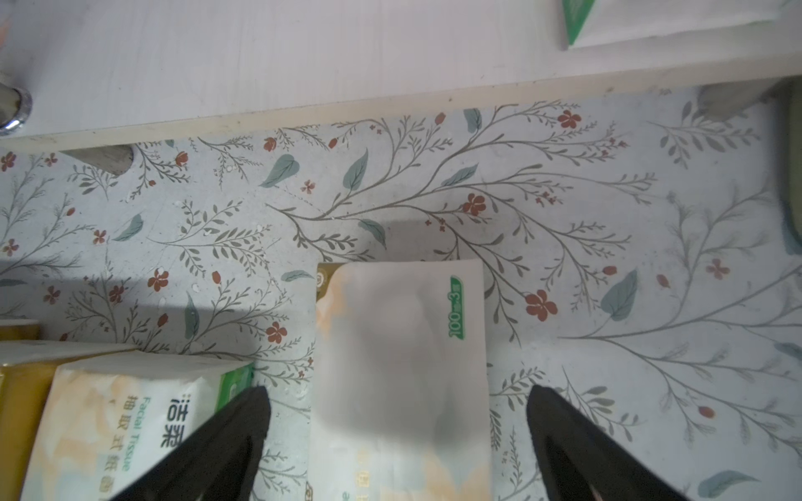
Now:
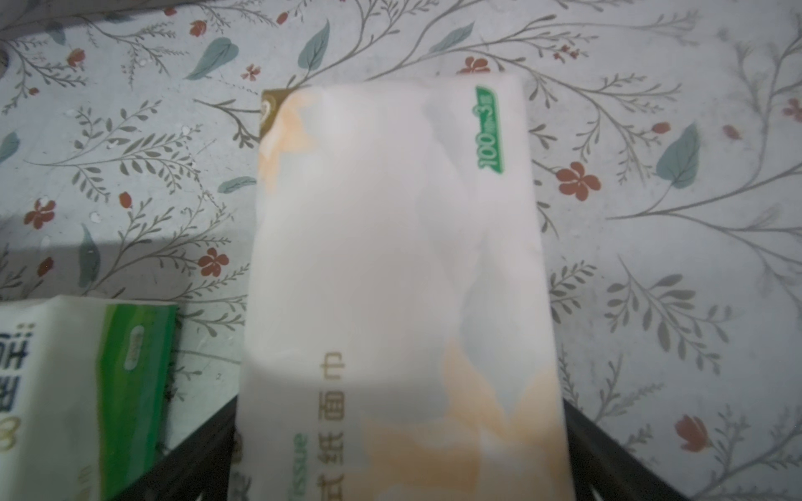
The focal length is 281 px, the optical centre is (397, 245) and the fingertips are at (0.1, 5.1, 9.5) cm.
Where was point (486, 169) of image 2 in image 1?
[453, 337]
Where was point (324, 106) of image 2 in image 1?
[357, 283]
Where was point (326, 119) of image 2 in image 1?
[358, 294]
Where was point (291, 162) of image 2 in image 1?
[337, 322]
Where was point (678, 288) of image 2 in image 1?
[602, 396]
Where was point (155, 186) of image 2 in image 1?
[237, 269]
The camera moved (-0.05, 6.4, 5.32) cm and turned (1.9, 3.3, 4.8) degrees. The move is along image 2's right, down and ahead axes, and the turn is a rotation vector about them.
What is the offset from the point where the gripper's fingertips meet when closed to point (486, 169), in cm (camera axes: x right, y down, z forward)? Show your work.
Same point in image 1: (453, 337)
Lens distortion: small, but non-square pixels can throw off triangulation
Depth by eye ≈ 8.3 cm
Right of the camera ≈ 2.6 cm
Down from the camera ≈ -2.1 cm
From the fingertips = (right, down, depth) − fingertips = (2.6, -2.1, 8.3) − (0.1, 5.1, 9.5) = (2.5, -7.2, -1.2) cm
Is that point where the fingertips would close? no
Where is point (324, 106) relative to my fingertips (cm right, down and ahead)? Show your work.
Same point in image 1: (357, 283)
Lens distortion: small
With the camera's turn undone = (357, 283) rotated by (-1.9, -3.3, -4.8) degrees = (344, 297)
Disparity in y = 297 − 106 = 191 px
Pixels from centre = 297 − 245 = 52 px
Depth = (focal length × move down − pixels from centre × move ahead) ÷ disparity = (281 × 6.4 − 52 × 5.32) ÷ 191 = (1798.4 − 276.64) ÷ 191 = 1521.76 ÷ 191 = 8.0 cm
Right of the camera ≈ -2.1 cm
Down from the camera ≈ -3.7 cm
From the fingertips = (right, down, depth) − fingertips = (-2.1, -3.7, 8.0) − (0.1, 5.1, 9.5) = (-2.2, -8.8, -1.5) cm
Is that point where the fingertips would close? no
